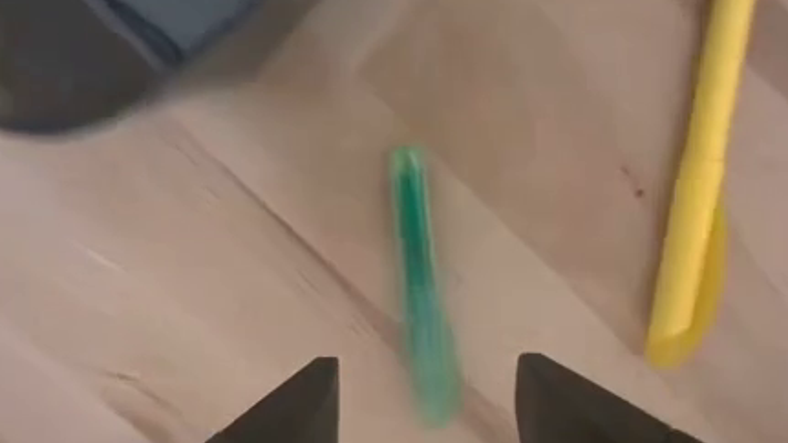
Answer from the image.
Query: If a loop walks image rows from top to bottom, which of the green marker located at column 423, row 284 or the yellow marker located at column 701, row 147 does it hit last?
[A] the green marker
[B] the yellow marker
Result: [A]
Query: If a robot asked for the leftmost of the green marker located at column 423, row 284 and the yellow marker located at column 701, row 147 picked the green marker located at column 423, row 284, did it make a mistake?
[A] yes
[B] no
Result: [B]
Query: If this photo were cropped to just its left half, would most of the yellow marker located at column 701, row 147 survive the crop?
[A] yes
[B] no
Result: [B]
Query: Moving your eyes upward from the bottom of the picture, which do you hit first: the yellow marker located at column 701, row 147 or the green marker located at column 423, row 284?
[A] the green marker
[B] the yellow marker
Result: [A]
